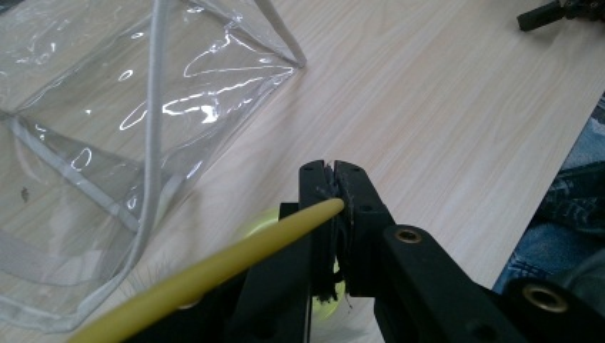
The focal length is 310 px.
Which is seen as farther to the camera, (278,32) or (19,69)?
(19,69)

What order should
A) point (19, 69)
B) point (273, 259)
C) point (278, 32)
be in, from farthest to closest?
point (19, 69) > point (278, 32) > point (273, 259)

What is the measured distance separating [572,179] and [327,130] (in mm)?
260

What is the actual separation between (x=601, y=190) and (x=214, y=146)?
39.1cm

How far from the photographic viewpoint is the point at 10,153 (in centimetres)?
30.7

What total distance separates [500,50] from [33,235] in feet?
1.749

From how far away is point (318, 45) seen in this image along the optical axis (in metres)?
0.366

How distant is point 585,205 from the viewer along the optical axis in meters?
0.304

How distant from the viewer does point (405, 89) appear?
13.65 inches

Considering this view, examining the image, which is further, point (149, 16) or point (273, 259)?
point (149, 16)

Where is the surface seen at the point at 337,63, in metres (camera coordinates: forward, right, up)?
(0.357, 0.040, 0.125)

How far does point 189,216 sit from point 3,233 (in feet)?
0.544

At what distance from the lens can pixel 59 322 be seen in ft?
0.543

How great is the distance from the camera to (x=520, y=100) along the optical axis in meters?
0.346

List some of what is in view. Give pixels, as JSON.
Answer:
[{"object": "thin yellow stick", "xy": [236, 253]}]

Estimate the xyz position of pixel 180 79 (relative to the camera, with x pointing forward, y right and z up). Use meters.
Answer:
(0.344, -0.136, 0.103)

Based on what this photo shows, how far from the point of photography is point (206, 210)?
0.292 metres

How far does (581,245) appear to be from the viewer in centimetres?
31.7
